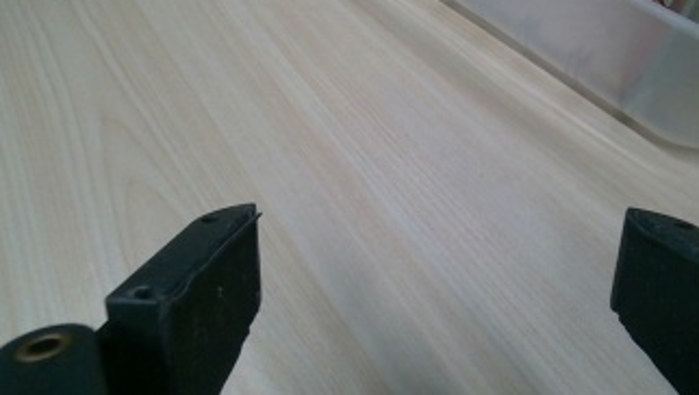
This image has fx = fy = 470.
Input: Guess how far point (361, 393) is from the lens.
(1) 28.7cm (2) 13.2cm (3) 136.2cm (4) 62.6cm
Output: (2)
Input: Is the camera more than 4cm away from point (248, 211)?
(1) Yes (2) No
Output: (1)
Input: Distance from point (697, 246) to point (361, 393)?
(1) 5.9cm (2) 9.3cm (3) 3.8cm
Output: (2)
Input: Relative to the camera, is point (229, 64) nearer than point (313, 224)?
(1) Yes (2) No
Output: (2)
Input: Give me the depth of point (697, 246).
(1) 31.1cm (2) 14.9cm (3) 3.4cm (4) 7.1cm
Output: (4)
